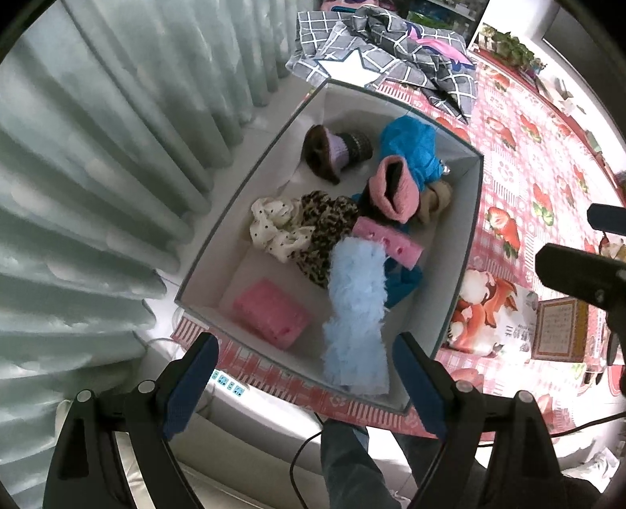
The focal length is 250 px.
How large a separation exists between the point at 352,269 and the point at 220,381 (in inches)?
29.44

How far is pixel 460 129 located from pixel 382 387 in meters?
0.433

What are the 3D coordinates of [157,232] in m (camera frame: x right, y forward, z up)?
(-0.504, 0.683, 0.079)

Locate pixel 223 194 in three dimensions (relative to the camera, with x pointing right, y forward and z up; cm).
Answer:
(-34.7, 90.5, 23.8)

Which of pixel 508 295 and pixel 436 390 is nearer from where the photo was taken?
pixel 436 390

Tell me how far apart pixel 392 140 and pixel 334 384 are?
9.32 inches

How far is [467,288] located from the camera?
0.692ft

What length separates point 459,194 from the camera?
255 millimetres

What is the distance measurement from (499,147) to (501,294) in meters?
0.328

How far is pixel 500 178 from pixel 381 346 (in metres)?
0.375

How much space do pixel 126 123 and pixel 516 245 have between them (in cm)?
78.6

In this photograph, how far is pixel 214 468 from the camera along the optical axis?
0.392 metres

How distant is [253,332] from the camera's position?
22.0 centimetres

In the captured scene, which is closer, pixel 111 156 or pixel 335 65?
pixel 335 65

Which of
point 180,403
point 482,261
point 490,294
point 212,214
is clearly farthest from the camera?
point 212,214

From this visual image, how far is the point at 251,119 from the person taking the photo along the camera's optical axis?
39.10 inches

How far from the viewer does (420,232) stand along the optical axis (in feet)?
0.938

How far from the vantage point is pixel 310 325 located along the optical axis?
0.255m

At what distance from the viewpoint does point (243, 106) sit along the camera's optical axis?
85.9cm

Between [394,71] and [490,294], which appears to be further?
[394,71]

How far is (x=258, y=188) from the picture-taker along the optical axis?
0.223 metres

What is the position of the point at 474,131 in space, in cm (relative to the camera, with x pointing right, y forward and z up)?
(30.5, 34.8, 23.6)

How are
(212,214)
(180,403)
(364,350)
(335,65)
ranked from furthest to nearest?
(212,214), (335,65), (364,350), (180,403)
